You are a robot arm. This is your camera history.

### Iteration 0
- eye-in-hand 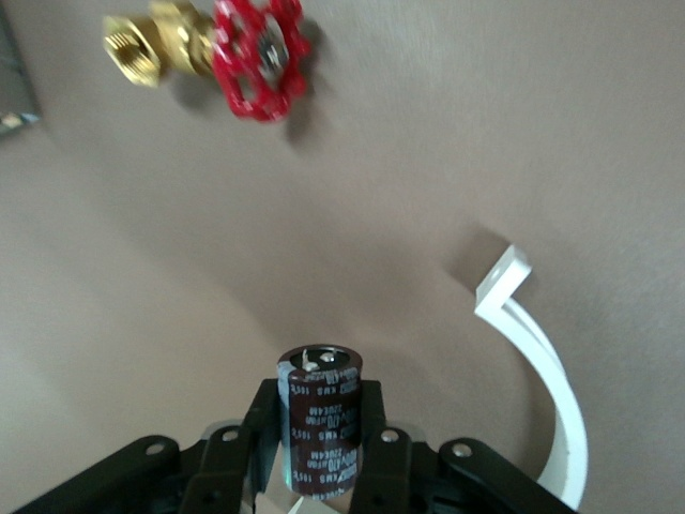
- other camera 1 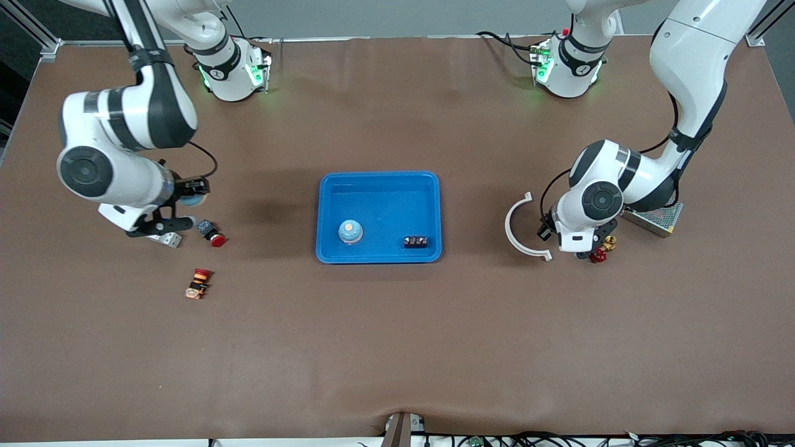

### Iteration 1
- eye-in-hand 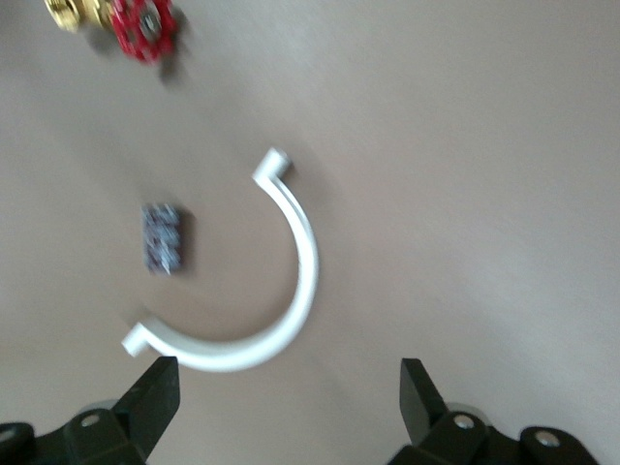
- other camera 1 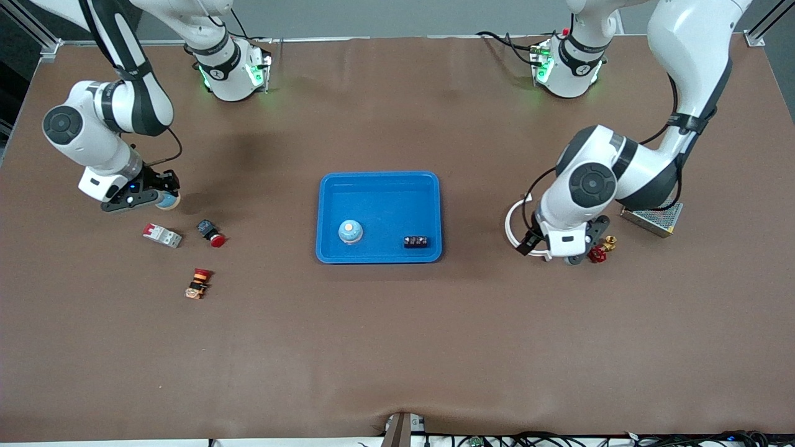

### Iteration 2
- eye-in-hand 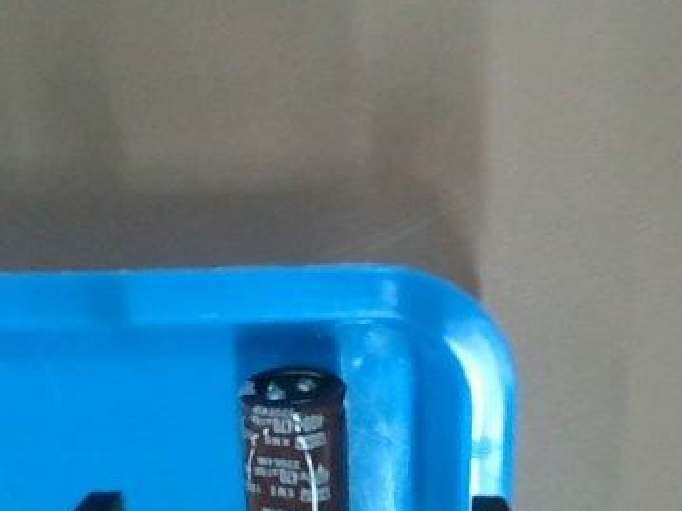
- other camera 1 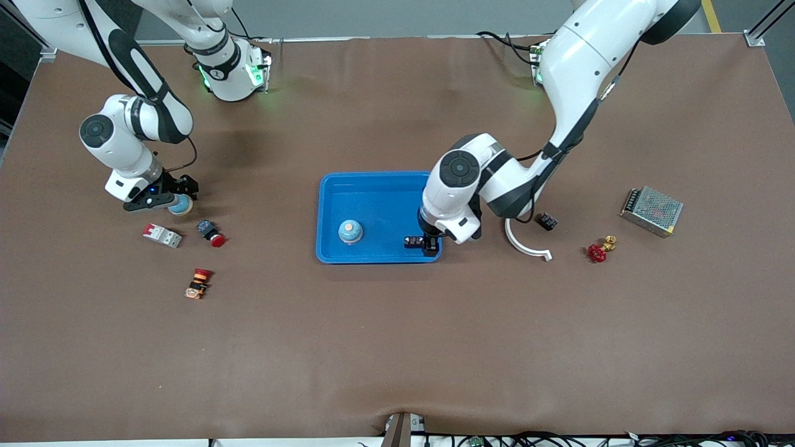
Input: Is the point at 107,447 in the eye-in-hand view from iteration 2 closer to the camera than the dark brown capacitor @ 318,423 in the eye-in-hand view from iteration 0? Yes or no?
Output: no
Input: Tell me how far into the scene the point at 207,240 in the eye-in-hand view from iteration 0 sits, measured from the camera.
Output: about 21.3 cm
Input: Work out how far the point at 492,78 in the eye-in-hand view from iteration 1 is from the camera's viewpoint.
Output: about 25.0 cm
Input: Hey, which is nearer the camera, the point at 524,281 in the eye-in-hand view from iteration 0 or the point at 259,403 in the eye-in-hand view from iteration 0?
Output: the point at 259,403 in the eye-in-hand view from iteration 0
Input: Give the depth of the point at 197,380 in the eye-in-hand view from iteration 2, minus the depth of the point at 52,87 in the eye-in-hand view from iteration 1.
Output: -7.0 cm
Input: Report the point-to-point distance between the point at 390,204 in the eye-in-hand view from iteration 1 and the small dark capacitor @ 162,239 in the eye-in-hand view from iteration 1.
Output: about 16.8 cm
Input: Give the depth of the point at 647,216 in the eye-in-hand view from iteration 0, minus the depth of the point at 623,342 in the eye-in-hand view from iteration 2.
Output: -6.2 cm
